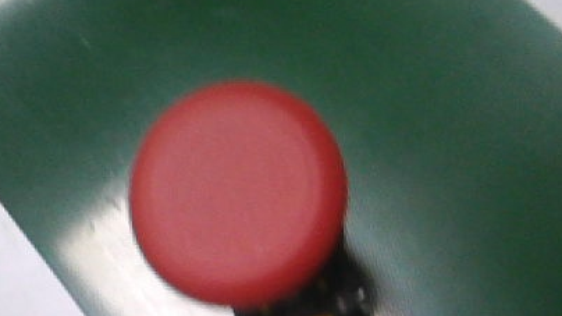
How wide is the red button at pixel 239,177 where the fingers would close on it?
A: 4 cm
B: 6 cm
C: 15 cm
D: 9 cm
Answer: A
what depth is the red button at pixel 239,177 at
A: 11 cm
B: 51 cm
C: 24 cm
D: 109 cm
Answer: A
